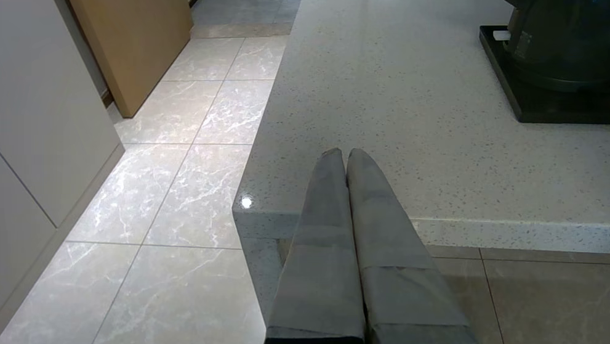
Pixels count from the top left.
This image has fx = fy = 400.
* **estimated depth of pixel (79, 323):** 1.24m
* **depth of pixel (240, 2):** 3.66m
* **est. distance pixel (36, 114) to pixel (356, 55):** 1.26m
* **pixel (524, 8) depth (from camera):** 0.50m
* **depth margin pixel (236, 180) over pixel (473, 311):** 0.53m
* **pixel (36, 114) depth:** 1.38m
* **camera-to-pixel (356, 55) distance:** 0.62m
